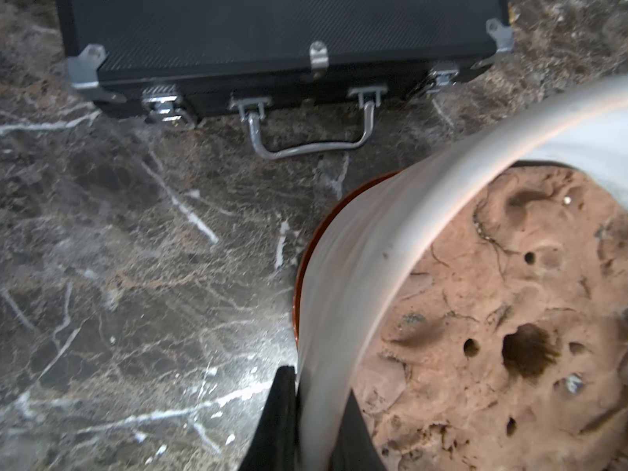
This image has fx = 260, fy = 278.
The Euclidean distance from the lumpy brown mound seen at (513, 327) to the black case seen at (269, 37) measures 0.20 m.
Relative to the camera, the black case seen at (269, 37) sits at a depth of 0.17 m.
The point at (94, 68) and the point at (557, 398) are 0.29 m apart.
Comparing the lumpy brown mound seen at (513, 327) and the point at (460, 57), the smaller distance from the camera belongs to the lumpy brown mound seen at (513, 327).
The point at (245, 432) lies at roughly 0.23 m from the camera.
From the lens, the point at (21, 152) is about 0.20 m away.
